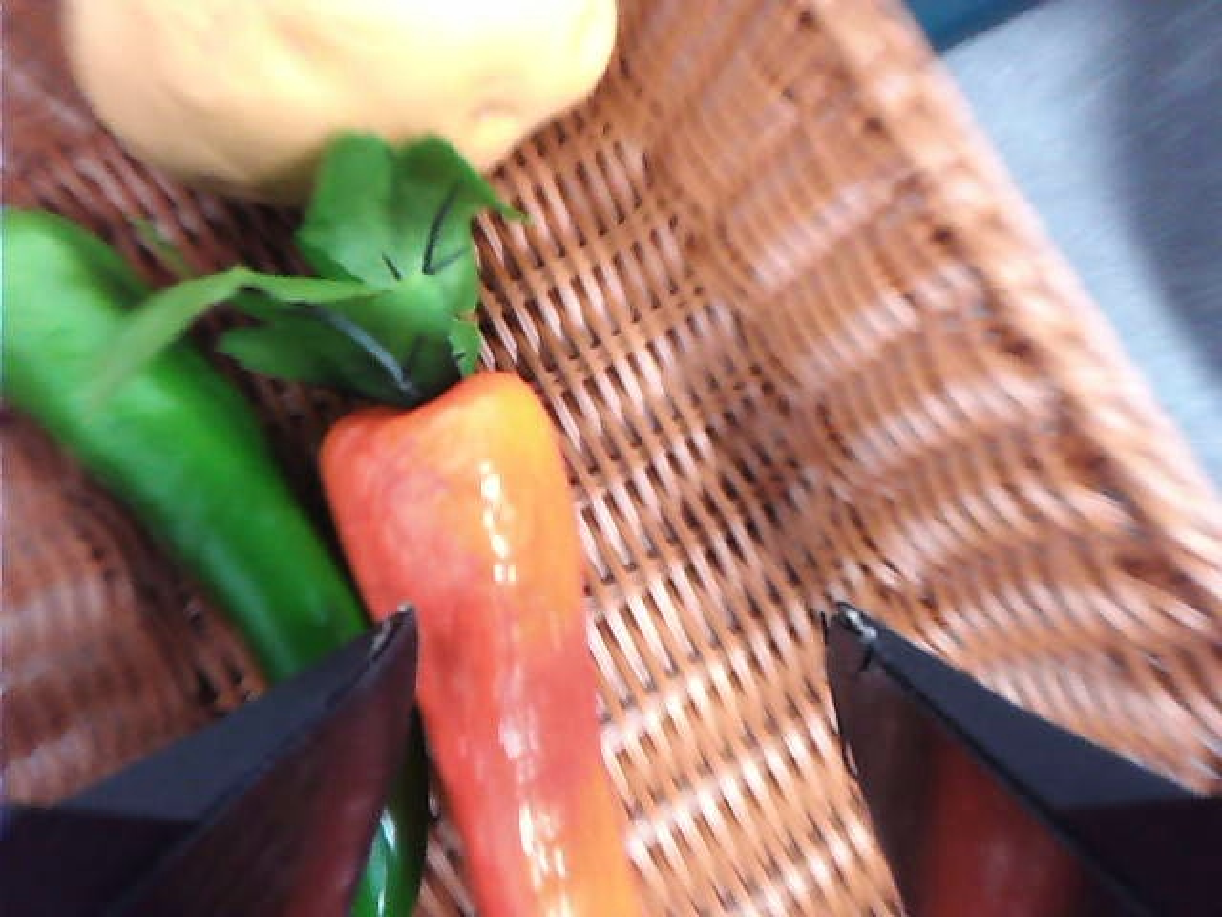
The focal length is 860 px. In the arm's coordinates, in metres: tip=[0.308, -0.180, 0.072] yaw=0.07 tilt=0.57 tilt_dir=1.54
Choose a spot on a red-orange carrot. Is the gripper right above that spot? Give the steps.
Red-orange carrot: at (480, 633)
Going straight down, the gripper lands at: (611, 636)
Gap right in the image: about -0.023 m
Gap up in the image: about 0.001 m
Image right, in the arm's axes = (cos(yaw), sin(yaw)) = (cos(0.07), sin(0.07)) = (0.998, 0.070)
Image up, in the arm's axes = (-sin(yaw), cos(yaw)) = (-0.070, 0.998)
Move = gap right * image right + gap up * image up = -0.023 * (0.998, 0.070) + 0.001 * (-0.070, 0.998) = (-0.023, -0.001) m
Goal = tip + move = (0.308, -0.180) + (-0.023, -0.001) = (0.285, -0.181) m
Length of the move = sqrt((-0.023)^2 + (-0.001)^2) = 0.023 m
Lined up (within 0.02 m)? 0.023 >= 0.02, so no
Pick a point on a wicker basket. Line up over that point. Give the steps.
Wicker basket: at (800, 383)
Going straight down, the gripper lands at: (611, 636)
Gap right in the image: about 0.041 m
Gap up in the image: about 0.053 m
Image right, in the arm's axes = (cos(yaw), sin(yaw)) = (cos(0.07), sin(0.07)) = (0.998, 0.070)
Image up, in the arm's axes = (-sin(yaw), cos(yaw)) = (-0.070, 0.998)
Move = gap right * image right + gap up * image up = 0.041 * (0.998, 0.070) + 0.053 * (-0.070, 0.998) = (0.037, 0.056) m
Goal = tip + move = (0.308, -0.180) + (0.037, 0.056) = (0.345, -0.124) m
Length of the move = sqrt(0.037^2 + 0.056^2) = 0.067 m
Lined up before the move (within 0.02 m)? 0.067 >= 0.02, so no
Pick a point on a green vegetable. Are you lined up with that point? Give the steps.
Green vegetable: at (170, 459)
Going straight down, the gripper lands at: (611, 636)
Gap right in the image: about -0.076 m
Gap up in the image: about 0.030 m
Image right, in the arm's axes = (cos(yaw), sin(yaw)) = (cos(0.07), sin(0.07)) = (0.998, 0.070)
Image up, in the arm's axes = (-sin(yaw), cos(yaw)) = (-0.070, 0.998)
Move = gap right * image right + gap up * image up = -0.076 * (0.998, 0.070) + 0.030 * (-0.070, 0.998) = (-0.078, 0.025) m
Goal = tip + move = (0.308, -0.180) + (-0.078, 0.025) = (0.230, -0.155) m
Length of the move = sqrt((-0.078)^2 + 0.025^2) = 0.082 m
Lined up (within 0.02 m)? 0.082 >= 0.02, so no
